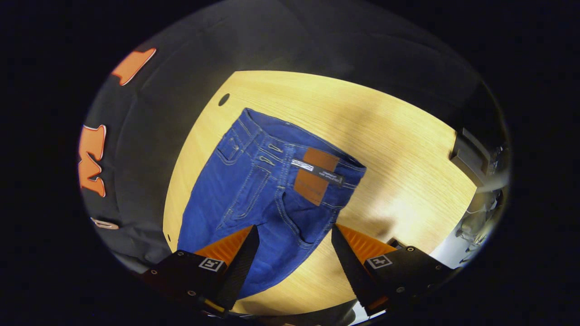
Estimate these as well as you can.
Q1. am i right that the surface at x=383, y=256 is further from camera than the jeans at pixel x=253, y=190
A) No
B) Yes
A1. A) No

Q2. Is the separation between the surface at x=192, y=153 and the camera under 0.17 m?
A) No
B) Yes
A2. A) No

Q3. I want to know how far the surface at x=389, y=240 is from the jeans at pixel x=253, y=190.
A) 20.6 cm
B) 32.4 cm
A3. A) 20.6 cm

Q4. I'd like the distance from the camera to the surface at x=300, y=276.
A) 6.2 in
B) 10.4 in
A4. A) 6.2 in

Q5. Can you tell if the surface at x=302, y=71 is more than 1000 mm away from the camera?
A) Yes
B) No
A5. B) No

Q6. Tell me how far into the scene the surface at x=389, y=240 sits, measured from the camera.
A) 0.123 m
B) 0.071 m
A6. A) 0.123 m

